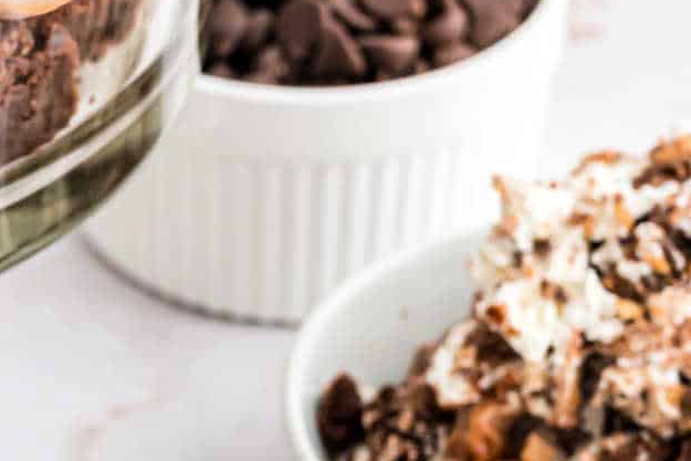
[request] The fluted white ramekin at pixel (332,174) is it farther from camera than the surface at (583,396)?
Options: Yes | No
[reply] Yes
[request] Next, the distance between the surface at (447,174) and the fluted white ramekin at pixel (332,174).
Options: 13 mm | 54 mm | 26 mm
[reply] 26 mm
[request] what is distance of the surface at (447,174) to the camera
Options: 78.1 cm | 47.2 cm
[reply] 78.1 cm
